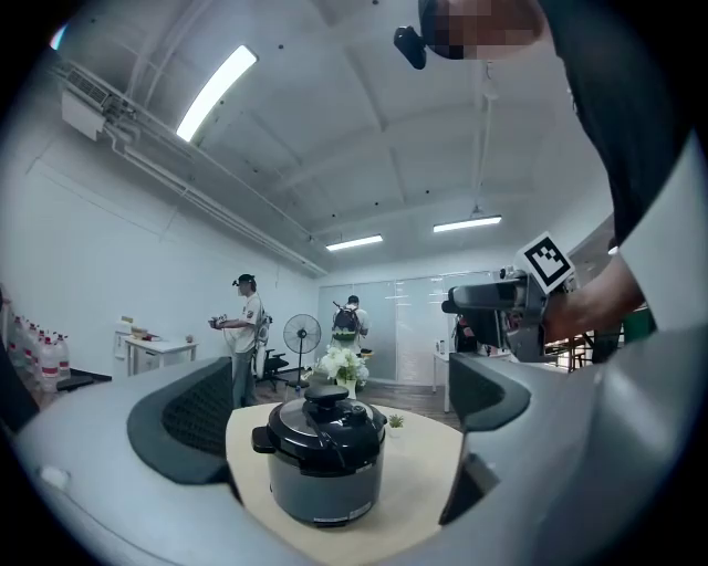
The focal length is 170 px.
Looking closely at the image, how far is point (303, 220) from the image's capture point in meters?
4.151

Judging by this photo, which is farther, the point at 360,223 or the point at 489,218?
the point at 360,223

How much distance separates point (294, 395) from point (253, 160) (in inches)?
164.52

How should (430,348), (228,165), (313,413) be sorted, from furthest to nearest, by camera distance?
(430,348), (228,165), (313,413)

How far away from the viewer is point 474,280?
131.28 inches

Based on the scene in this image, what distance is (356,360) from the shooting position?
22.33 inches

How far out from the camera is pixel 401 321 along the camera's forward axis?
3.844 m

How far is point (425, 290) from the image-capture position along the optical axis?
12.453ft

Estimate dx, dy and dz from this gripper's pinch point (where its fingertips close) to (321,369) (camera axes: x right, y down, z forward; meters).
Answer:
(-0.112, 0.271, 0.450)

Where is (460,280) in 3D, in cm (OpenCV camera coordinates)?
(259.3, -1.4, 348.2)

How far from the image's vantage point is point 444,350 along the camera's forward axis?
276.9 cm

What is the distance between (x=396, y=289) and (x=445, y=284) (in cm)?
118.4

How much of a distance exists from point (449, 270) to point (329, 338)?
3.608m

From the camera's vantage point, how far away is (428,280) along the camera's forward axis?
12.533 feet

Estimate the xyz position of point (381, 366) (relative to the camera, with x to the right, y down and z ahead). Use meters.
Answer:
(0.748, 2.057, 3.698)

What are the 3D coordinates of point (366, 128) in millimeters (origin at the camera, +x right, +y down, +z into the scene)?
(255, -2298, 1987)

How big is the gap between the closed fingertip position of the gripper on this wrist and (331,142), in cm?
311.1

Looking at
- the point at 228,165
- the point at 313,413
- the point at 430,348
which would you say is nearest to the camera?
the point at 313,413

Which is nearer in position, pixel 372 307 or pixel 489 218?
pixel 489 218

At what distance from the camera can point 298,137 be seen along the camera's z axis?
207.8cm

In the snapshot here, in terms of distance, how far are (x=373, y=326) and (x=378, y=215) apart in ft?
8.797

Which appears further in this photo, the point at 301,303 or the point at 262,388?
the point at 301,303

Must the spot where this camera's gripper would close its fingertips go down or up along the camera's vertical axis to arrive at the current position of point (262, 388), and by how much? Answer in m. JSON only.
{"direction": "down", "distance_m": 1.879}

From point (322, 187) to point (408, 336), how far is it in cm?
380.0

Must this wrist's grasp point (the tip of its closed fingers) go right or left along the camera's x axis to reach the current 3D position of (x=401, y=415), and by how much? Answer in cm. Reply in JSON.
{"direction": "right", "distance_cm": 24.2}

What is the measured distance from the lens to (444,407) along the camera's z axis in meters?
2.011

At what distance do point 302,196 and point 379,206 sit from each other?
1.737m
